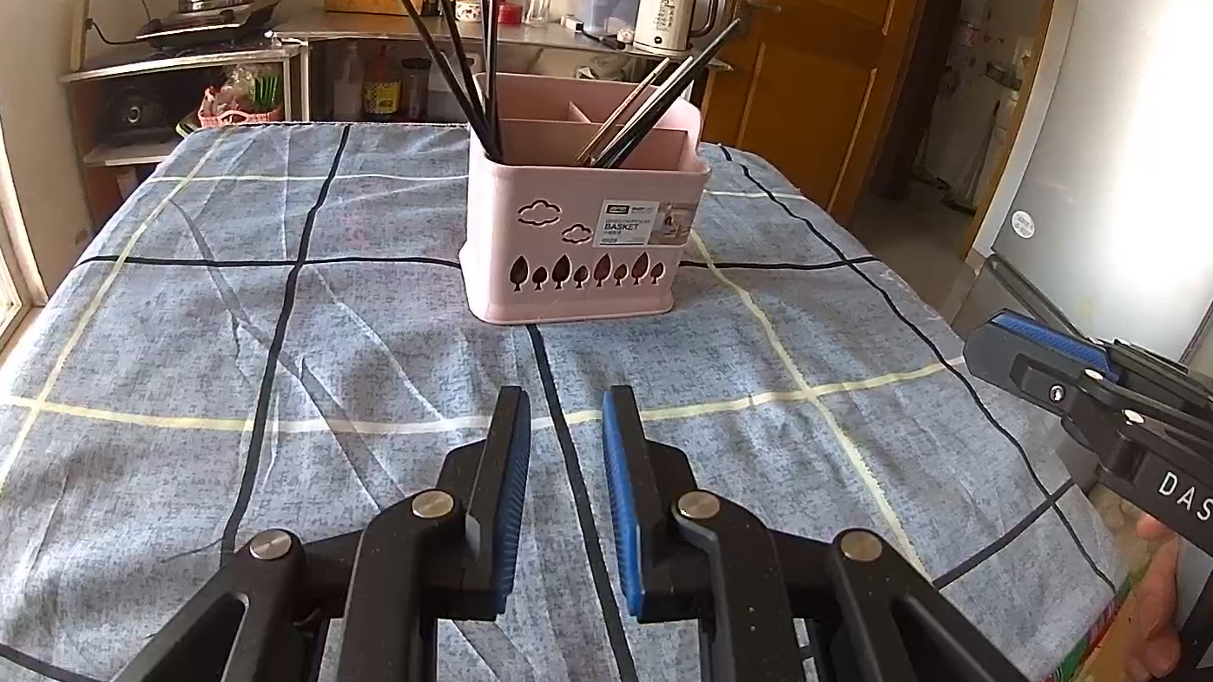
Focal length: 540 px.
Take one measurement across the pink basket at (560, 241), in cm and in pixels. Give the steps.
True size ≈ 17.3 cm
Edges: (574, 319), (597, 82)
Size in the image = sqrt((597 - 574)^2 + (319 - 82)^2) = 238 px
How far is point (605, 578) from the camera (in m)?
0.206
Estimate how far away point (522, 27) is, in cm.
144.9
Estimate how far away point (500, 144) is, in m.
0.322
